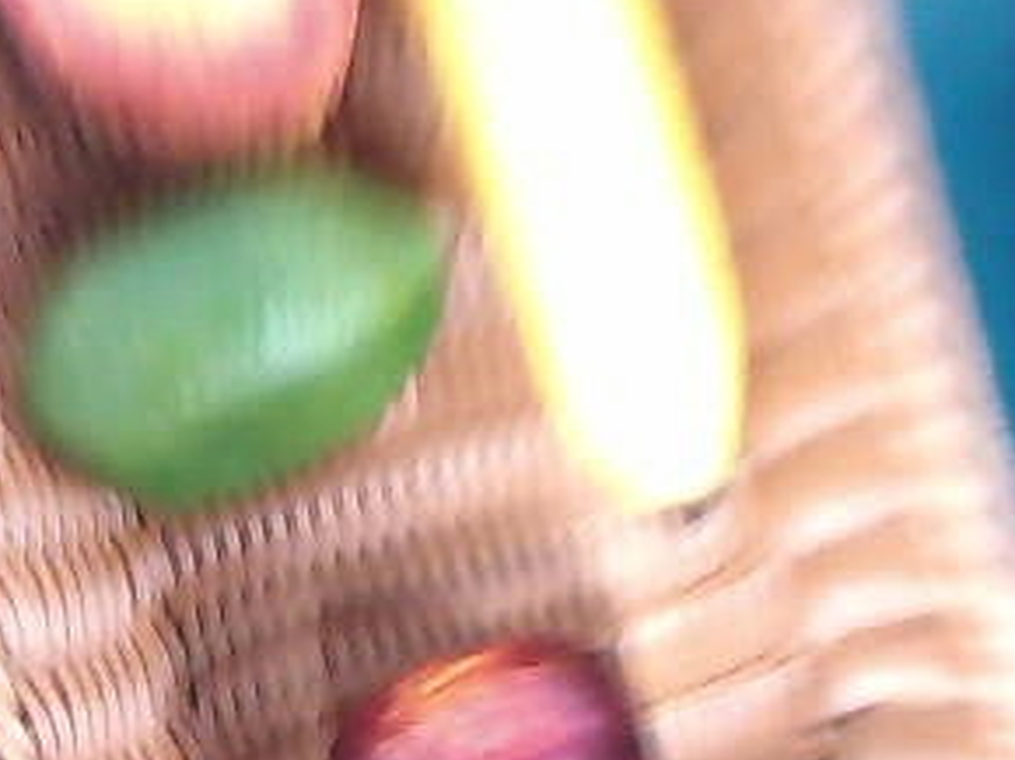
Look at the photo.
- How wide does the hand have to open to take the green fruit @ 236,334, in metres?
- Probably around 0.056 metres.
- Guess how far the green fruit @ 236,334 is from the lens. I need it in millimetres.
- I'd say 291 millimetres.
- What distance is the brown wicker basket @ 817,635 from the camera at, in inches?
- Depth: 13.4 inches.
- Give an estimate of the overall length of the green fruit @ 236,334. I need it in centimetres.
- I make the green fruit @ 236,334 about 8.2 centimetres.
